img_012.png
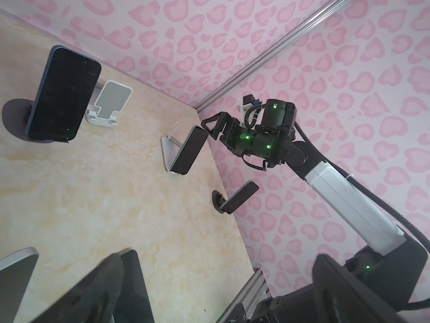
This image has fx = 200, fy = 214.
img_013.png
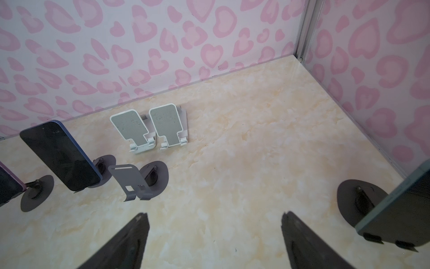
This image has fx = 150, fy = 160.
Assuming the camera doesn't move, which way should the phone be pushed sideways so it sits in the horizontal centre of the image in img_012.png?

right

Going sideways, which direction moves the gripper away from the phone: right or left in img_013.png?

right

